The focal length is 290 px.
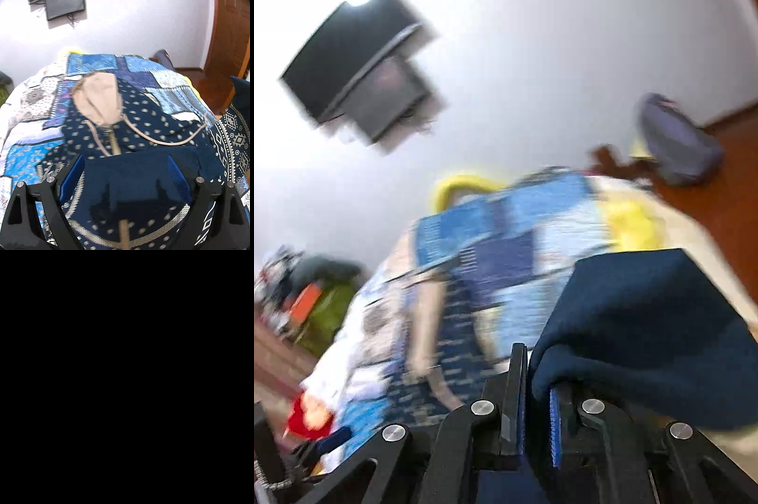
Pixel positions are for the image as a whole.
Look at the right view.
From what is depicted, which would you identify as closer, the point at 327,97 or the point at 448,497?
the point at 448,497

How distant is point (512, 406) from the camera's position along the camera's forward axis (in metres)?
0.074

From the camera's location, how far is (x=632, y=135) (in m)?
1.377

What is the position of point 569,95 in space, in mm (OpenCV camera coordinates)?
(299, -789, 1265)

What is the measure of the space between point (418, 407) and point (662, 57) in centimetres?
174.5

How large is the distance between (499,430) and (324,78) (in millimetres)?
1668

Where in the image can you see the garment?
[648, 328]

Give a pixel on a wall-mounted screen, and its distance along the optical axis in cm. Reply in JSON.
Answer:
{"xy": [358, 71], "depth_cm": 106.6}

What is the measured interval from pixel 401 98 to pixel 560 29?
0.819 m

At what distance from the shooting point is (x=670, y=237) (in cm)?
40.7

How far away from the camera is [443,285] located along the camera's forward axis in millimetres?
503

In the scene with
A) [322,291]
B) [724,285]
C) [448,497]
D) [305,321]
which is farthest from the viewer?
[322,291]

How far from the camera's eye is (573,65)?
3.842 feet

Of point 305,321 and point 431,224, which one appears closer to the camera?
point 431,224

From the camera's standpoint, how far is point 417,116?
130.0cm

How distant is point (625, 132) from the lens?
1371mm

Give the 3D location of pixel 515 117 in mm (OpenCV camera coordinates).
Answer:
(35, -676, 1333)

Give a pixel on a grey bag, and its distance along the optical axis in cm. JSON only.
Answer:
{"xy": [676, 146], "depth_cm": 110.4}

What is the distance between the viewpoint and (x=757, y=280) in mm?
674

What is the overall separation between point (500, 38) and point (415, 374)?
139.2 centimetres
